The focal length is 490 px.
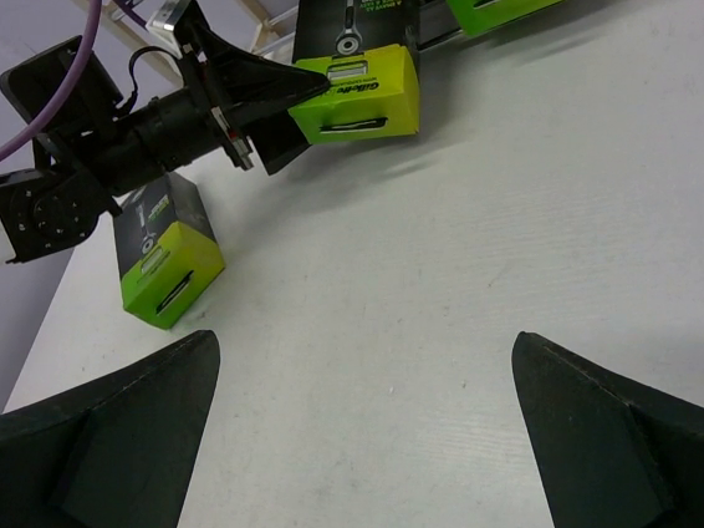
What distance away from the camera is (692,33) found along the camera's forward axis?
31.9cm

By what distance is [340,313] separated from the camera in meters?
0.396

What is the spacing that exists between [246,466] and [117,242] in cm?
32.9

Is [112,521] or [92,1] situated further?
[92,1]

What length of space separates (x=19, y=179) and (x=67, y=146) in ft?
0.139

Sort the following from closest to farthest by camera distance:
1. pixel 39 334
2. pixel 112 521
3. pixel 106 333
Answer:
pixel 112 521, pixel 106 333, pixel 39 334

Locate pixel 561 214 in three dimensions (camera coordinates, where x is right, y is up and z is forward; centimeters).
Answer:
(13.8, 3.2, 31.8)

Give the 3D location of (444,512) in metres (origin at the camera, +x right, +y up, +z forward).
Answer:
(0.054, -0.144, 0.279)

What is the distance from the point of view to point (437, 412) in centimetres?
30.9

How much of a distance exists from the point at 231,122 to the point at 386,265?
0.165m

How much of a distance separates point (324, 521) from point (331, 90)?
0.319 meters

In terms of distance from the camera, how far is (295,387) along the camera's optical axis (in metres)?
0.390

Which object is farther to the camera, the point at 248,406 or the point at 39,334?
the point at 39,334

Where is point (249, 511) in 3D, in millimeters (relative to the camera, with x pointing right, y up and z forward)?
(-77, -185, 363)

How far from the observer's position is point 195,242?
0.507 m

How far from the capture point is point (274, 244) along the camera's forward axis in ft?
1.608

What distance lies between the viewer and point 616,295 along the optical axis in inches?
10.82

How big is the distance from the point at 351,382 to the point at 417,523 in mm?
107

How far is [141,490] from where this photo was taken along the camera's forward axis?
0.101 metres

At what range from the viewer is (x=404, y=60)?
0.384 metres

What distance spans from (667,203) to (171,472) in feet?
0.965

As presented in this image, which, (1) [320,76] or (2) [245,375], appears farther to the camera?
(2) [245,375]

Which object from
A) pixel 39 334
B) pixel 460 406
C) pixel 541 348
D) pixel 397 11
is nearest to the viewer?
pixel 541 348
